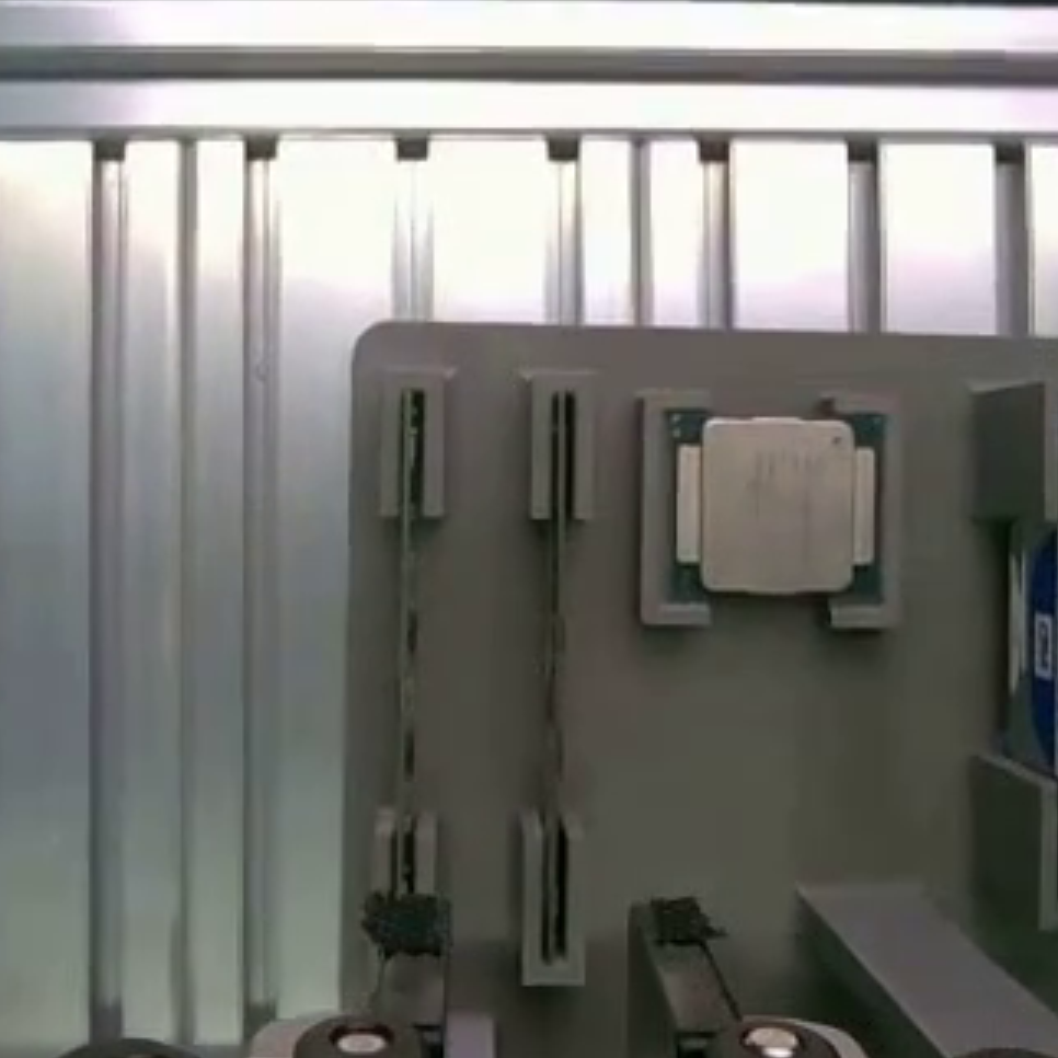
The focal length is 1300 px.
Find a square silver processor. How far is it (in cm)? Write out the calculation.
Pixel: (777, 474)
Edges: (777, 418), (777, 593)
Size in pixels = 593 - 418 = 175 px
True size ≈ 4.3 cm
Depth = focal length × true size / size in pixels = 1300 × 4.3 / 175 = 31.9 cm
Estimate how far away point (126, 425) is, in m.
0.335
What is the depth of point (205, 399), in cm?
33.5
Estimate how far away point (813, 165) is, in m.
0.342
